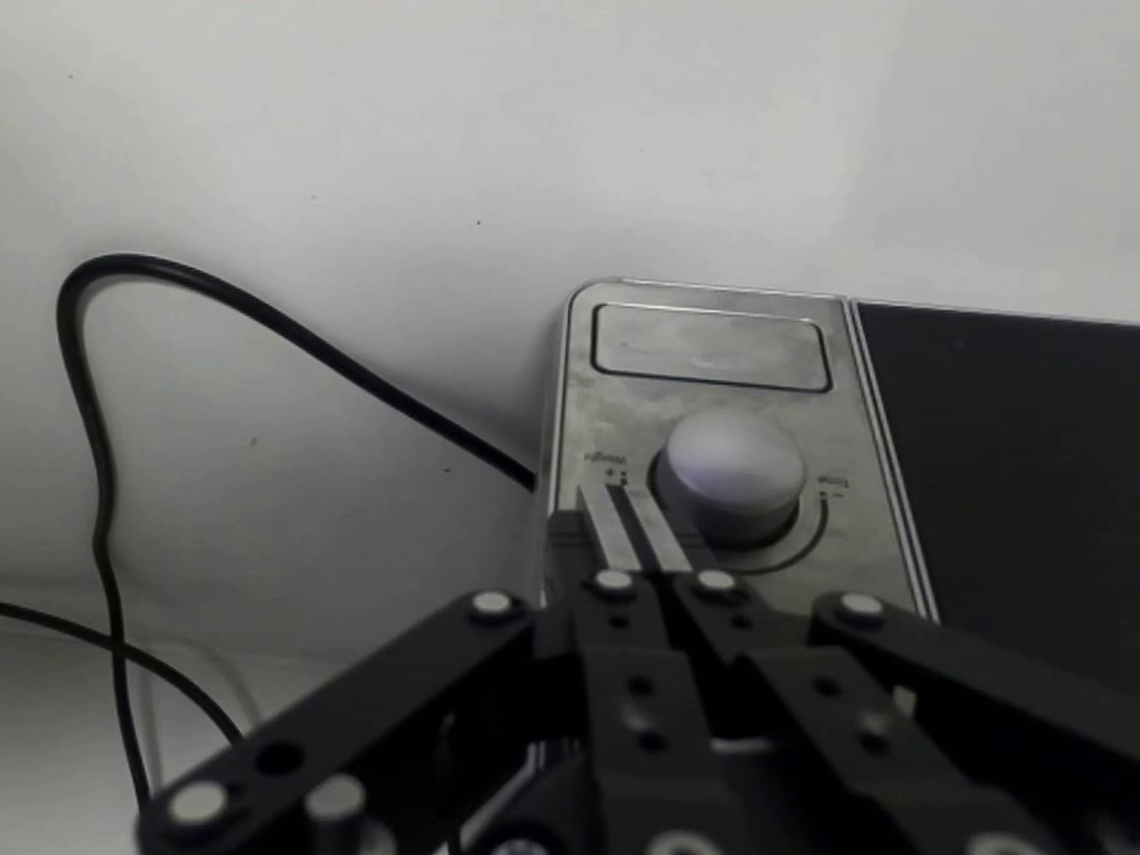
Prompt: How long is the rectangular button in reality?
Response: 6.1cm

